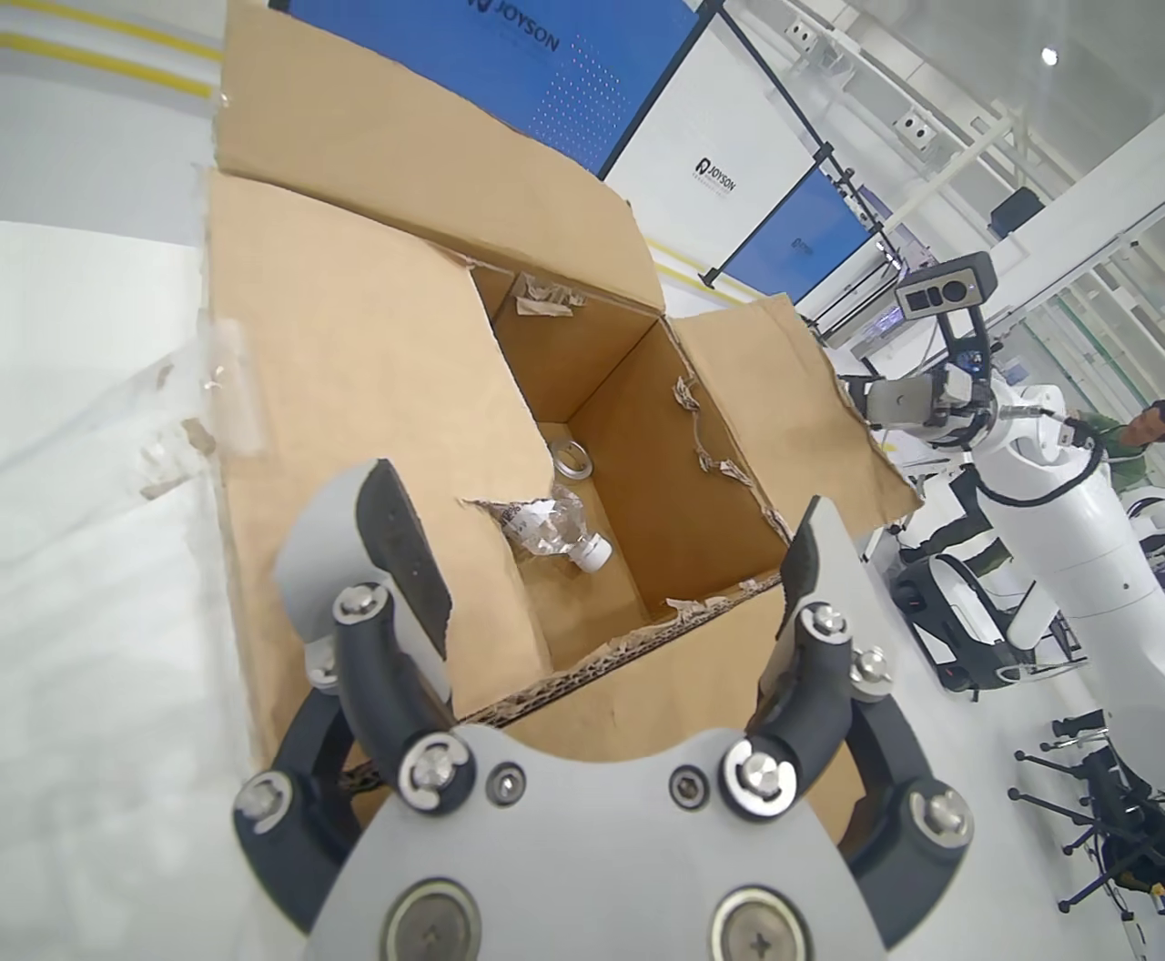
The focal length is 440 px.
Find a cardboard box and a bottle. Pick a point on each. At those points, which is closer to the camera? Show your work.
Cardboard box: pixel (366, 195), depth: about 20.9 cm
Bottle: pixel (548, 525), depth: about 33.6 cm
Comparison: 20.9 < 33.6
Answer: cardboard box
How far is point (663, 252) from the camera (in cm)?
292.0
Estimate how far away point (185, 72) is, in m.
1.194
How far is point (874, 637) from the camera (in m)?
0.083
